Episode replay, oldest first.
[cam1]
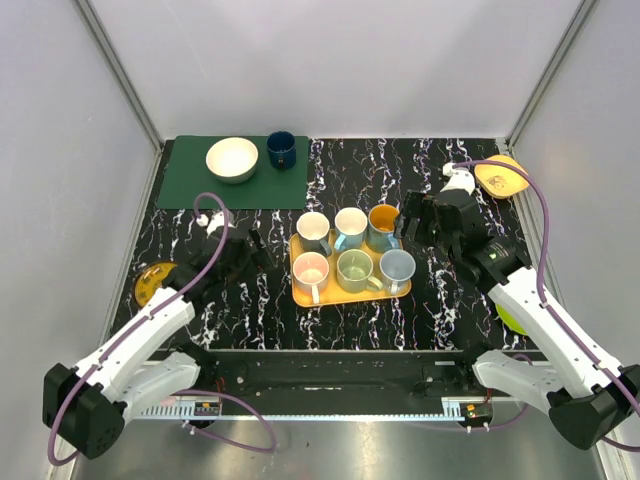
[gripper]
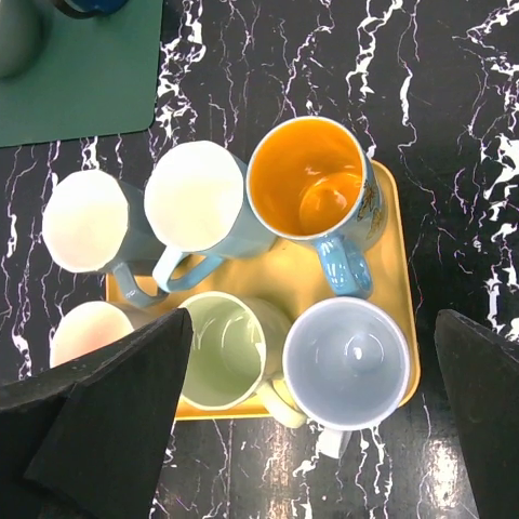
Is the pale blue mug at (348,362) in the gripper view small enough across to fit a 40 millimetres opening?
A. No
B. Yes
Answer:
A
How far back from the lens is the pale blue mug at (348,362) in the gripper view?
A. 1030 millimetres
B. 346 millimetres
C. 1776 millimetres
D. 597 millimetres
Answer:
B
